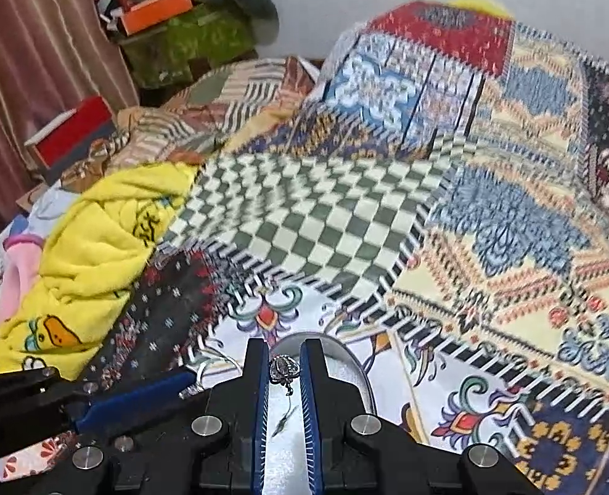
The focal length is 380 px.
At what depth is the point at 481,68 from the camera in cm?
51.3

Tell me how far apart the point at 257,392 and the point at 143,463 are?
34mm

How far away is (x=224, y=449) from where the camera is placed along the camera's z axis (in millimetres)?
71

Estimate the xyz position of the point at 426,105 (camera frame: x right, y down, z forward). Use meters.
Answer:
(0.181, -0.207, 0.509)

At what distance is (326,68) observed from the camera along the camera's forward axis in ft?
1.896

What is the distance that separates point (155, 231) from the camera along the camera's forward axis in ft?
1.478

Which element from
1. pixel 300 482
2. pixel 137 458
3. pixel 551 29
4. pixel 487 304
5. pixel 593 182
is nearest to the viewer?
pixel 137 458

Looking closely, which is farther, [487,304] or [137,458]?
[487,304]

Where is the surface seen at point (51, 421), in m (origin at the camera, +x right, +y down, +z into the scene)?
(-0.101, 0.070, 0.116)

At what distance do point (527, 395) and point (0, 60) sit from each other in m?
1.923

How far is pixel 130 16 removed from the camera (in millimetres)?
1154

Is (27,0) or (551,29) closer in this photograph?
(551,29)

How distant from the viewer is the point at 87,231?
43.5cm

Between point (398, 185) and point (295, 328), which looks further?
point (398, 185)

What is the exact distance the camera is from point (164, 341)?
0.865 ft

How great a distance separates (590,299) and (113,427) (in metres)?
0.273

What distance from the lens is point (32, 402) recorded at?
0.114m

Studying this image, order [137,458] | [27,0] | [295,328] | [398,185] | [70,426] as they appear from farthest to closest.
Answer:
[27,0], [398,185], [295,328], [70,426], [137,458]

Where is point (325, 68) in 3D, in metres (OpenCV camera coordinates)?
(0.038, -0.301, 0.590)

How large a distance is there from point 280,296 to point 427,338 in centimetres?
9.7

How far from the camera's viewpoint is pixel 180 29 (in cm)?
125.2

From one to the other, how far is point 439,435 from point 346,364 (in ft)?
0.226

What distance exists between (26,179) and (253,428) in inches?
71.19
